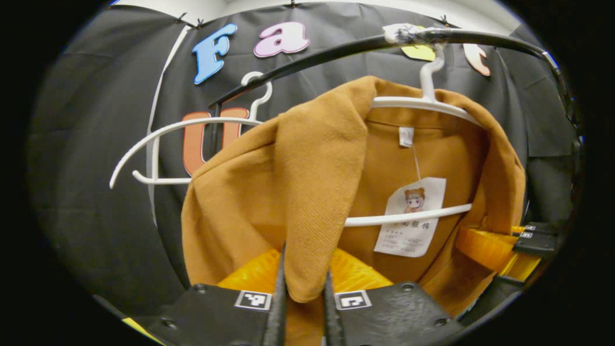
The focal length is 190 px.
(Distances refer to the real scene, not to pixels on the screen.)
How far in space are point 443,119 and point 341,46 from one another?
122 mm

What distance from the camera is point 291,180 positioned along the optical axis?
0.10m

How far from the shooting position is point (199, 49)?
0.55m

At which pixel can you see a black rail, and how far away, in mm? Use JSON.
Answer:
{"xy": [341, 51], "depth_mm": 143}

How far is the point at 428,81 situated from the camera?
10.1 centimetres

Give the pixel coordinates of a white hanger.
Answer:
(429, 103)

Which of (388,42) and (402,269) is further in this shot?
(402,269)

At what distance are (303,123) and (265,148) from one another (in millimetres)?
30

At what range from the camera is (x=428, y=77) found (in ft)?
0.33

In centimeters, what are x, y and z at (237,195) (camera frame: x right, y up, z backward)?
(-4.4, -1.7, -11.2)

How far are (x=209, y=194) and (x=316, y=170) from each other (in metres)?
0.07

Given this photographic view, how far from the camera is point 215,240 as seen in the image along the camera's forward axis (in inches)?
4.56

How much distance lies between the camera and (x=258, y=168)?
0.11m

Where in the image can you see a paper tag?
[409, 227]

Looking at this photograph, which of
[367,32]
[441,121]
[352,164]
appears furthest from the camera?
[367,32]

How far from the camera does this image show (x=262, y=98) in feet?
0.84

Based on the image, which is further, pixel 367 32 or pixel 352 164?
pixel 367 32

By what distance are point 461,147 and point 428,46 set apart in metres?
0.10

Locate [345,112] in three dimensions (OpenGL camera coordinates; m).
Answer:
(0.021, 0.037, -0.096)

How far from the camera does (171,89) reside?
1.839 ft
